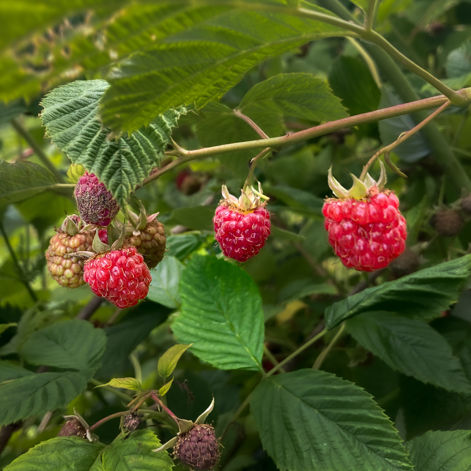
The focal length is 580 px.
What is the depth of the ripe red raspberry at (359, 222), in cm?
14.9
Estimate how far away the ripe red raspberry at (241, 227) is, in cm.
15.3
